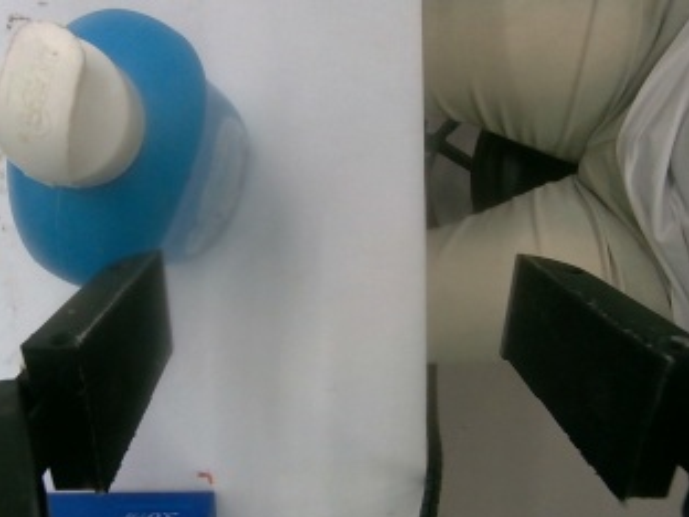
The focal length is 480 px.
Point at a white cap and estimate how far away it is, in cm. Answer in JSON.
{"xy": [67, 120], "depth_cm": 10.4}
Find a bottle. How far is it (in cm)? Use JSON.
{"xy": [118, 129], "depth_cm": 11.5}
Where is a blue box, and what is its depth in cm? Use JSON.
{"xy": [104, 509], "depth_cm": 29.7}
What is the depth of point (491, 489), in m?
1.014
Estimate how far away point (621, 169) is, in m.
0.396
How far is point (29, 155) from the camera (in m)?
0.108
